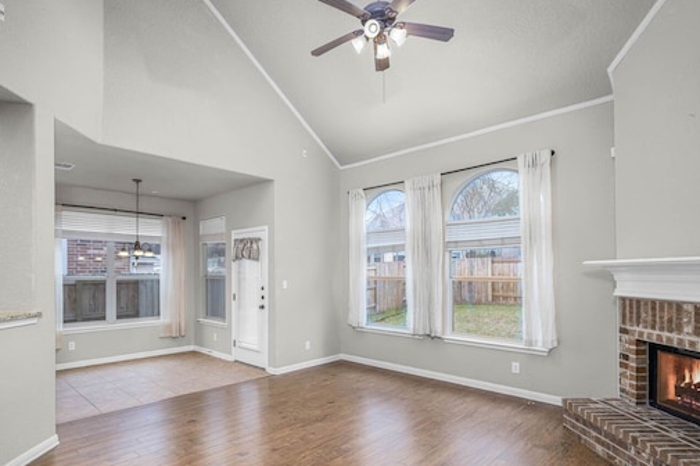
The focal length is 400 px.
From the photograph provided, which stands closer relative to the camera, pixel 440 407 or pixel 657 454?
pixel 657 454

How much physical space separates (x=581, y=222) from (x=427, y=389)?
2.59 m

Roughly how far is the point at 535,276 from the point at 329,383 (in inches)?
112

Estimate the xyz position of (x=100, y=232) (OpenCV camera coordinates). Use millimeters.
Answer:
(-4089, 2, 6408)

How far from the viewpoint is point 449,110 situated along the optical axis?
4.96 metres

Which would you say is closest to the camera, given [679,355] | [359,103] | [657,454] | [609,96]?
[657,454]

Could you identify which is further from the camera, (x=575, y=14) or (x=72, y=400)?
(x=72, y=400)

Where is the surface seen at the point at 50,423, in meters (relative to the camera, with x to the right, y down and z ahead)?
(-2.54, 1.62, 3.22)

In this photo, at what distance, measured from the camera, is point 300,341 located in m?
5.92

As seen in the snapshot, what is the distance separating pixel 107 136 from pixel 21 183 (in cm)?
103

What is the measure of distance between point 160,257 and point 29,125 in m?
4.13

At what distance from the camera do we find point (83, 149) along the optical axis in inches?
165

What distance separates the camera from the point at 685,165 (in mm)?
3071

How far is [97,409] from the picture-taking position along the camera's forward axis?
13.5ft

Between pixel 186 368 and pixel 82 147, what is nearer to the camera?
pixel 82 147

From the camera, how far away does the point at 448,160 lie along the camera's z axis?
537 cm

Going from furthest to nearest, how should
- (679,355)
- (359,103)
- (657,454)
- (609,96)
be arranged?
1. (359,103)
2. (609,96)
3. (679,355)
4. (657,454)

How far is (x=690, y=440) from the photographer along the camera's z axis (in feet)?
8.96

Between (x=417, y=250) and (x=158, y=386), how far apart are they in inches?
152

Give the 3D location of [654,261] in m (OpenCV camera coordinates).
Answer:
(2.23, 0.22, 2.96)

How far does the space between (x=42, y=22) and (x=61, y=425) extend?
3581 millimetres

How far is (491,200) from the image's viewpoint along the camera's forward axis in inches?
198

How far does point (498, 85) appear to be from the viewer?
14.7 feet
